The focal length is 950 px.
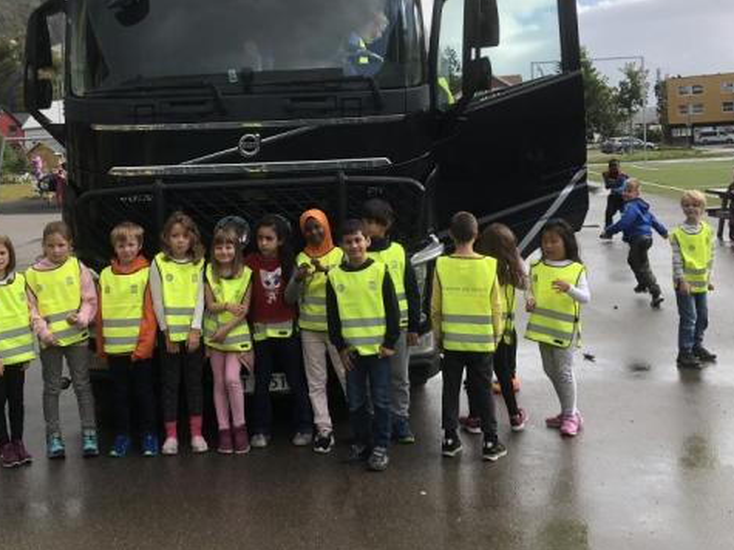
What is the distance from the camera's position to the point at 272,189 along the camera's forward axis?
5652 mm

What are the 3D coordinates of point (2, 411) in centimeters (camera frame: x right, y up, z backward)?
(-220, -83, -563)

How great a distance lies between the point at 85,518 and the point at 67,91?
104 inches

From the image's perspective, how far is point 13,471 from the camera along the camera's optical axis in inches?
218

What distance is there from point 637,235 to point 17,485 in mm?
7993

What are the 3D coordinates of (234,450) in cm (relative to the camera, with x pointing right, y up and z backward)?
(-82, -107, -585)

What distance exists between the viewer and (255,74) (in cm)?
573

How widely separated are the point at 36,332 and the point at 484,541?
9.20 feet

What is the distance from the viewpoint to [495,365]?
21.4 feet

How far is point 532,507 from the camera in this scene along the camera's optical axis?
4969 mm

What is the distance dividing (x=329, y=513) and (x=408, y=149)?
229cm

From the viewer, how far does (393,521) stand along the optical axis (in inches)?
188

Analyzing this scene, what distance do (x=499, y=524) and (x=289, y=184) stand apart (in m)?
2.23

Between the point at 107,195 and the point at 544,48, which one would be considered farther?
the point at 544,48

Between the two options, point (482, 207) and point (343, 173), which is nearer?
point (343, 173)

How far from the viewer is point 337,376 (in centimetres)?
624

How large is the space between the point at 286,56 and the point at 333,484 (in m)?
2.57

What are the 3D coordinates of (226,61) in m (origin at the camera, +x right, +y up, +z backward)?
(-0.87, 1.32, -5.75)

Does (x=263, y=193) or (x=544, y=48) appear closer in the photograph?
(x=263, y=193)

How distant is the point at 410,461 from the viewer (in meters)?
5.70

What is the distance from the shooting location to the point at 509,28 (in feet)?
22.5
